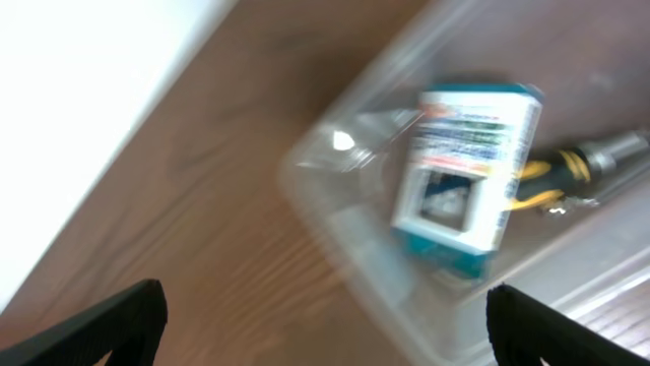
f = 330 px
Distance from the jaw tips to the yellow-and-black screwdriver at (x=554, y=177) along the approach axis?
About 161 millimetres.
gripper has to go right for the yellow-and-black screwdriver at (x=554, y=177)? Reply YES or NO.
YES
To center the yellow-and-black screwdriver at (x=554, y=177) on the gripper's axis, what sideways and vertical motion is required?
177 millimetres to the right; 36 millimetres down.
